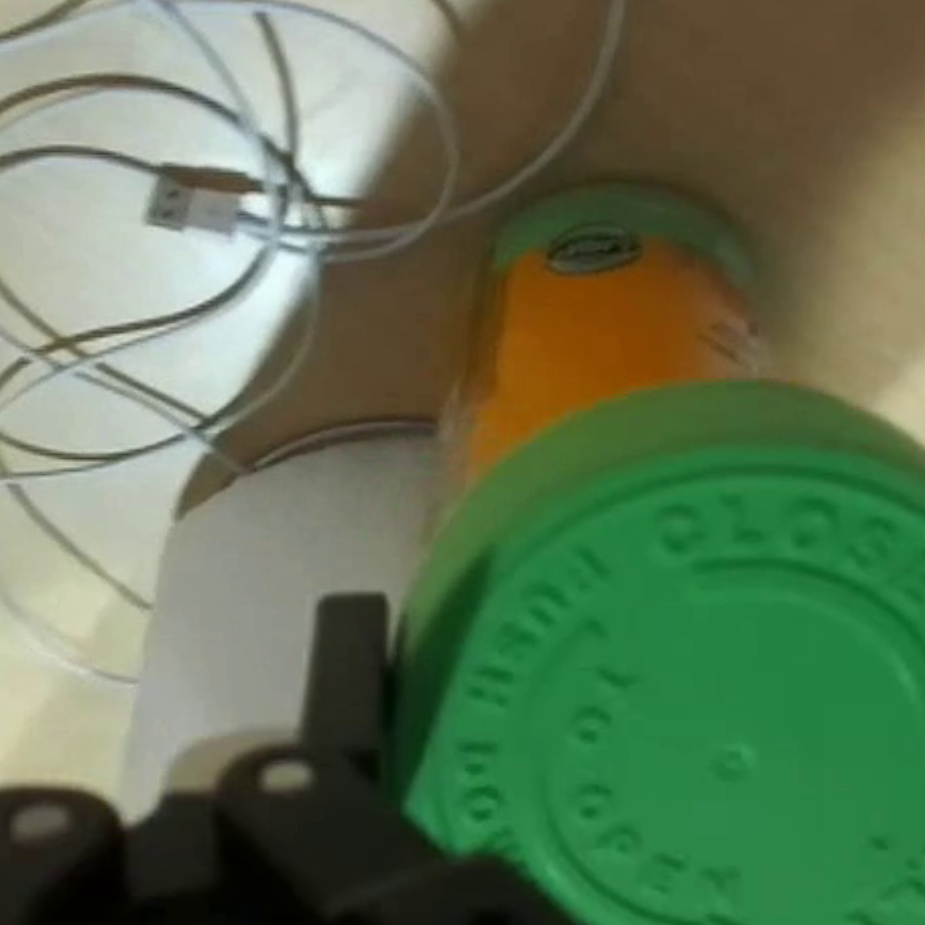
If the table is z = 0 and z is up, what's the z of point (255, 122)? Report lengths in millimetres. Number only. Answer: 0
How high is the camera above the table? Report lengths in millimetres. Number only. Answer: 378
